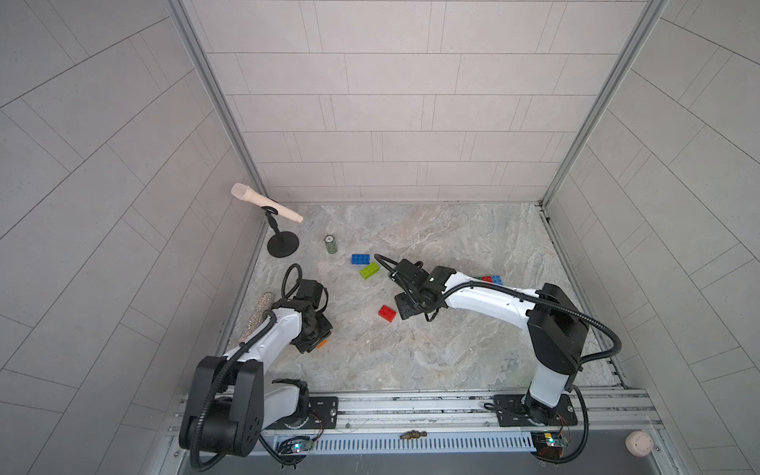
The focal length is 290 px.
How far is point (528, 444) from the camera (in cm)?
69.8
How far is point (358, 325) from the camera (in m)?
0.89
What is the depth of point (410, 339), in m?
0.86
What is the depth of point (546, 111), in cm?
94.6
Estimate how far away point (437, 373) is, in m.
0.80
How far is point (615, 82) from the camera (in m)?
0.84
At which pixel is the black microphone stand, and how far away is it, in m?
(283, 244), 1.057 m
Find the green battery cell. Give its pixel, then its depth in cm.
(330, 241), 101.1 cm
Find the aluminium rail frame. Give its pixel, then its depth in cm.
(369, 422), 72.4 cm
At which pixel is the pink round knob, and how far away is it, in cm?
(639, 444), 67.2 cm
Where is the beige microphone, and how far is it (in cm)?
(243, 191), 84.3 cm
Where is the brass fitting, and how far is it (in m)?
(413, 435), 0.696 m
